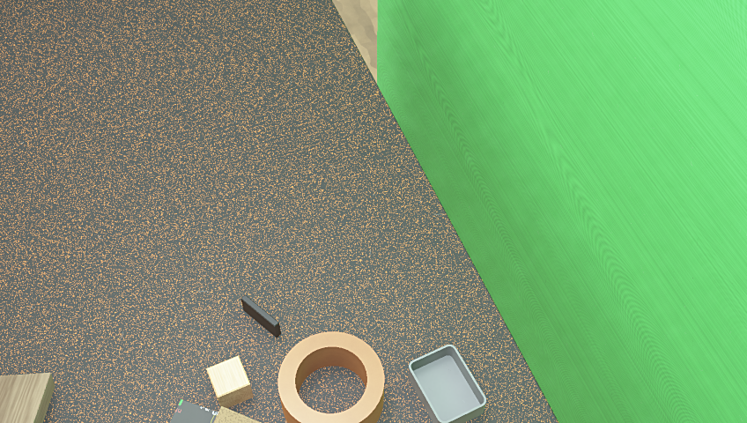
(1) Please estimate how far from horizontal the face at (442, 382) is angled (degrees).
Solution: 0 deg.
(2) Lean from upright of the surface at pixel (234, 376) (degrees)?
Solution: 90 deg.
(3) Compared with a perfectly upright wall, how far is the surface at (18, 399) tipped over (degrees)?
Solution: 68 deg.
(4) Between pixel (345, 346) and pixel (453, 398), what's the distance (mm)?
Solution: 132 mm.
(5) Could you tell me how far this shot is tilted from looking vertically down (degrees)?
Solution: 35 deg.
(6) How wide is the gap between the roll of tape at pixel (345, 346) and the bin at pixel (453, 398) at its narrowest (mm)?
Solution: 31 mm.
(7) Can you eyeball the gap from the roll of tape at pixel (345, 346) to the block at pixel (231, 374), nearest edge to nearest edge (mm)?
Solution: 31 mm.
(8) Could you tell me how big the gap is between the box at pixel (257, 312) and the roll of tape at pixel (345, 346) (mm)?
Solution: 41 mm.
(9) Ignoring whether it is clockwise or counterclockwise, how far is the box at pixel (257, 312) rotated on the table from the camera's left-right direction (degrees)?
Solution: 41 deg.
